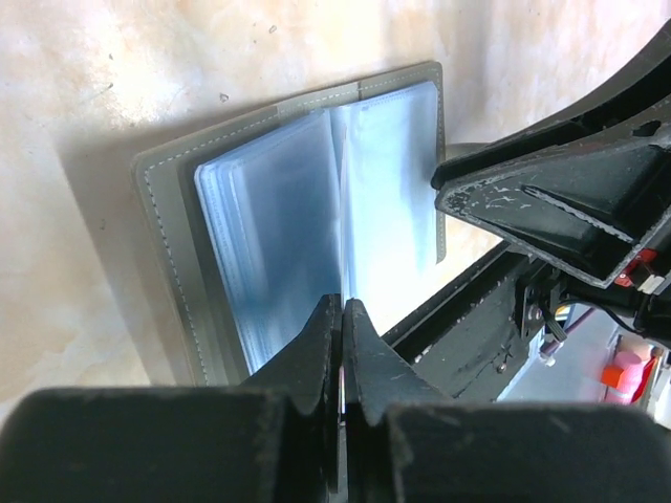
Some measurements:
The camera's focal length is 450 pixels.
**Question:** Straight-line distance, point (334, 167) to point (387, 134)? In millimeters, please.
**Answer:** 34 mm

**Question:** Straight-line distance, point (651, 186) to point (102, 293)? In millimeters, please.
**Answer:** 200 mm

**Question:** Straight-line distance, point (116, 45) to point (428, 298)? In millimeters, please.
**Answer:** 201 mm

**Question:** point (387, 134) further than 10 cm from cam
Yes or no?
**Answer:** yes

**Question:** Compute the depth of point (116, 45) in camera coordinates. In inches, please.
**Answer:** 4.6 in

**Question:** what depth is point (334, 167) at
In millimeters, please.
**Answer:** 168 mm

